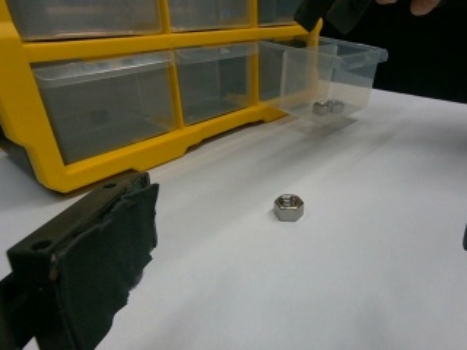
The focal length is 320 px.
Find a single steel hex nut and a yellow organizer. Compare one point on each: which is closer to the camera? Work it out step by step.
Single steel hex nut: pixel (288, 206), depth ≈ 24.6 cm
Yellow organizer: pixel (15, 88), depth ≈ 21.3 cm
Comparison: 21.3 < 24.6
Answer: yellow organizer
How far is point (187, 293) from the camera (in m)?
0.18
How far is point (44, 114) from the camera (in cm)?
23.0
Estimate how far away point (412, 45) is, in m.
0.59
